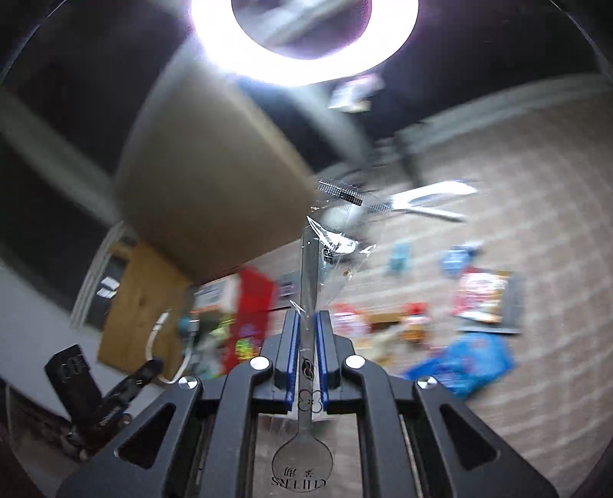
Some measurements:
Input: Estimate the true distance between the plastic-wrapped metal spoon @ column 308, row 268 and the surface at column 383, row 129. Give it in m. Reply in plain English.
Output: Straight-line distance, the plastic-wrapped metal spoon @ column 308, row 268 to the surface at column 383, row 129: 0.443 metres.
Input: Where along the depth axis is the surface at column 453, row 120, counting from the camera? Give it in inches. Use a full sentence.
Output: From the viewpoint of this photo, the surface at column 453, row 120 is 14.2 inches away.
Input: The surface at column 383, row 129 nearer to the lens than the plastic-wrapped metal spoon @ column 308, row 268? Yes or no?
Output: No
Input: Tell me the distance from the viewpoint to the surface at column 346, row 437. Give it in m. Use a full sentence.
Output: The range from the camera to the surface at column 346, row 437 is 0.238 metres.
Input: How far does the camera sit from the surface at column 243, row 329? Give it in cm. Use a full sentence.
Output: The surface at column 243, row 329 sits 38.7 centimetres from the camera.
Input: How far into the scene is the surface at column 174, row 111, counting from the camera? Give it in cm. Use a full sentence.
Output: The surface at column 174, row 111 lies at roughly 34.2 centimetres from the camera.
